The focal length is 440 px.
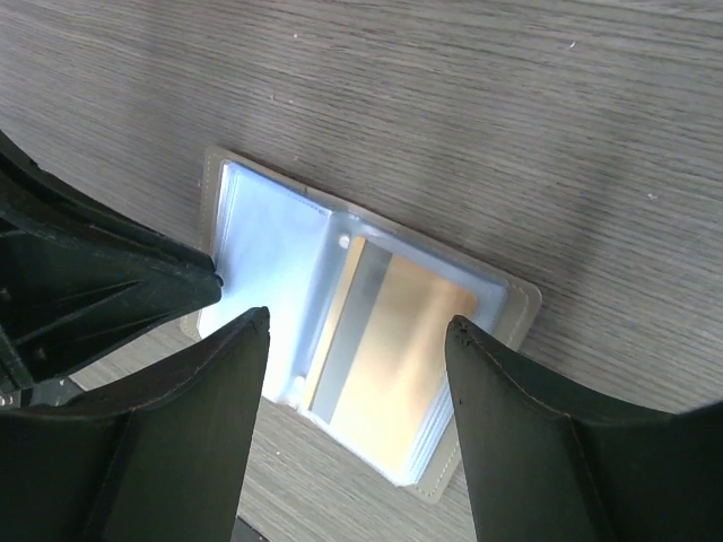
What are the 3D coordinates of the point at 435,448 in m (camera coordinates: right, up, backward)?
(0.030, -0.074, -0.183)

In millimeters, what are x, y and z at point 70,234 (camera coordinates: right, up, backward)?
(-99, 12, -148)

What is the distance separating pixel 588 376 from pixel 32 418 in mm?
156

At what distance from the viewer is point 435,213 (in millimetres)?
166

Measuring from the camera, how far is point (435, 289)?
0.553 ft

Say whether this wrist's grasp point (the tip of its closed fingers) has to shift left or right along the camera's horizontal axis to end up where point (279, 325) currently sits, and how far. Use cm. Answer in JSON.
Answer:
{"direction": "left", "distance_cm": 3.5}

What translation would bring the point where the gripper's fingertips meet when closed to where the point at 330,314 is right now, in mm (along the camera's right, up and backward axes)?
(-11, -1, -39)

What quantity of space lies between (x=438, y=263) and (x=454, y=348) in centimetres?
4.1

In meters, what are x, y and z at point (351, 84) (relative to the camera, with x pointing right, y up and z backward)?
(-0.004, 0.073, -0.173)

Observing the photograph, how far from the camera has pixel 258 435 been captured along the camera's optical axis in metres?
0.232

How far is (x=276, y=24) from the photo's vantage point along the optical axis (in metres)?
0.184

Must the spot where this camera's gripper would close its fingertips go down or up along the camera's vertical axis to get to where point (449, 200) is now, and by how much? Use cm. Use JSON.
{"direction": "up", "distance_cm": 4.4}

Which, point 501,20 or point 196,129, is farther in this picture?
point 196,129

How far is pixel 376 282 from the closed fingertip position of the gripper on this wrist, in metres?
0.032

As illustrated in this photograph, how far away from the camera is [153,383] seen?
0.086 meters

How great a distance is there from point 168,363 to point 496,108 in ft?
0.420

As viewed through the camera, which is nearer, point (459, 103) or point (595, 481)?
point (595, 481)

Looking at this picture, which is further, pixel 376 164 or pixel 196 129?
pixel 196 129

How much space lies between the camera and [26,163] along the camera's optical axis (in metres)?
0.156

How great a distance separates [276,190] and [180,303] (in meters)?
0.066

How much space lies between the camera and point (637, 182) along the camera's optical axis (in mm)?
135

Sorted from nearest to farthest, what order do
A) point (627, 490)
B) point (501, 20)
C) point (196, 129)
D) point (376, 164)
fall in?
point (627, 490) < point (501, 20) < point (376, 164) < point (196, 129)

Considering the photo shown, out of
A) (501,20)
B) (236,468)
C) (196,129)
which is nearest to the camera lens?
(236,468)

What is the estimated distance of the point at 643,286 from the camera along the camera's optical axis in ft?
0.457

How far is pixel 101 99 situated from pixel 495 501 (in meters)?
0.270

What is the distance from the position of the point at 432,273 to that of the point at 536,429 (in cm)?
9.9

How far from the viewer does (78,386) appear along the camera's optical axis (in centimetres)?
30.8
